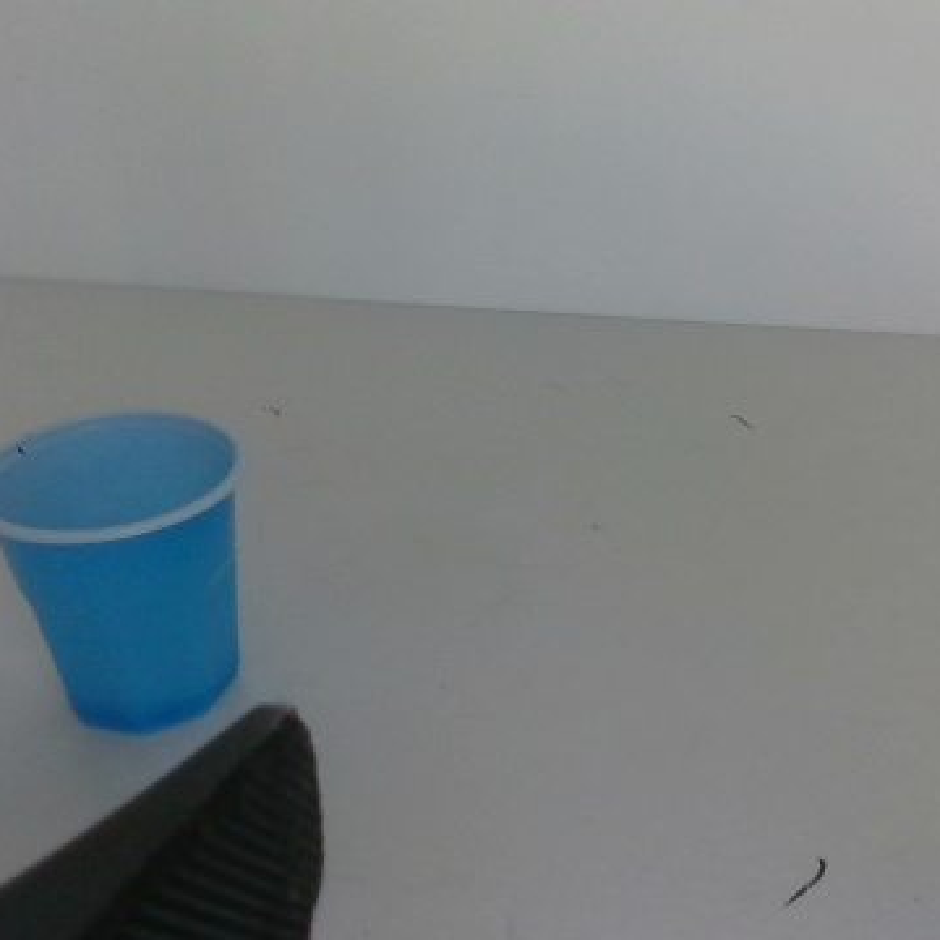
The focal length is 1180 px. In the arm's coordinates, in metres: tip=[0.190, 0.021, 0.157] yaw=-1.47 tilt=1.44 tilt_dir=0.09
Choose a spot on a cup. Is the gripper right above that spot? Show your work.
Cup: at (103, 497)
Where the gripper would land: below the image
Error right in the image: about -0.160 m
Error up in the image: about 0.222 m
Image right, in the arm's axes = (cos(yaw), sin(yaw)) = (cos(-1.47), sin(-1.47)) = (0.101, -0.995)
Image up, in the arm's axes = (-sin(yaw), cos(yaw)) = (0.995, 0.101)
Move = error right * image right + error up * image up = -0.160 * (0.101, -0.995) + 0.222 * (0.995, 0.101) = (0.205, 0.182) m
Goal = tip + move = (0.190, 0.021) + (0.205, 0.182) = (0.395, 0.203) m
Distance to move = sqrt(0.205^2 + 0.182^2) = 0.274 m
Lined up (within 0.02 m)? 0.274 >= 0.02, so no
